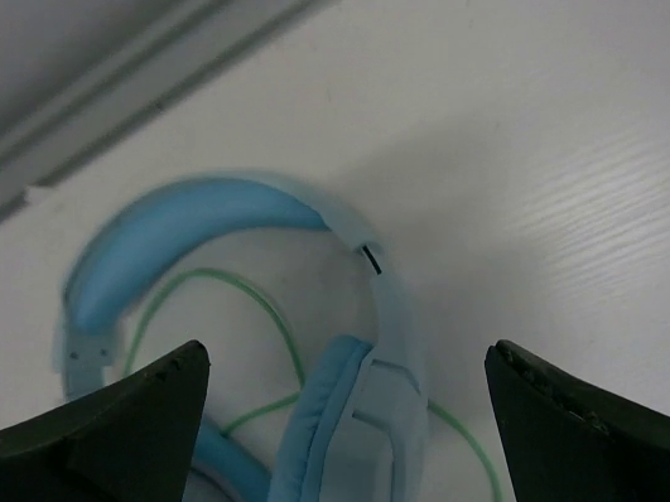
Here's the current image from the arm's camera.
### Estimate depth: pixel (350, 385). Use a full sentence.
Pixel (350, 385) is at a depth of 7.7 in.

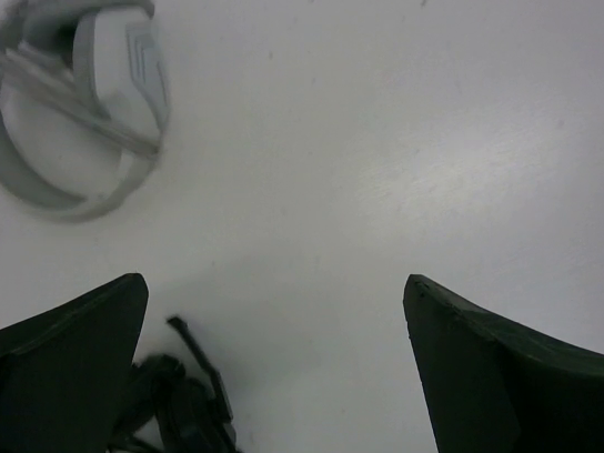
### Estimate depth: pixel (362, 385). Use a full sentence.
Pixel (362, 385) is at a depth of 16.2 in.

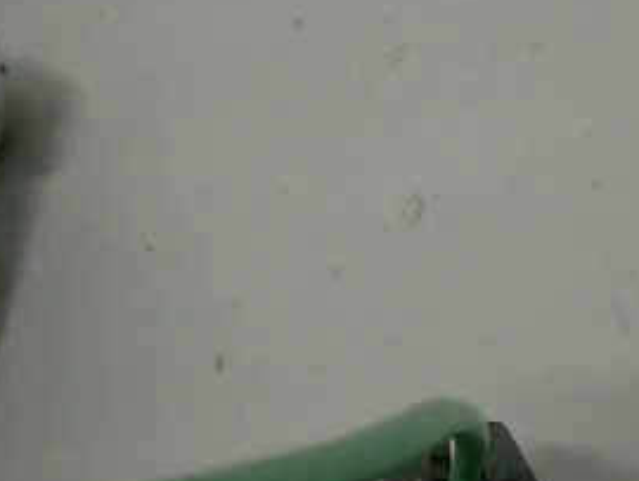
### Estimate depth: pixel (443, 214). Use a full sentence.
Pixel (443, 214) is at a depth of 8.7 in.

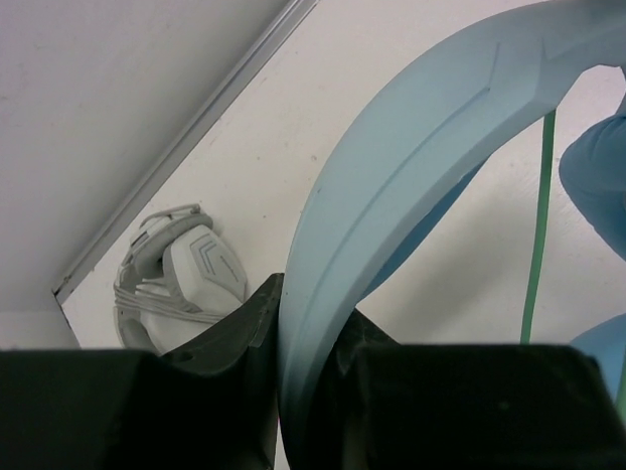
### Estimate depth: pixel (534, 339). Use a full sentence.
Pixel (534, 339) is at a depth of 14.5 in.

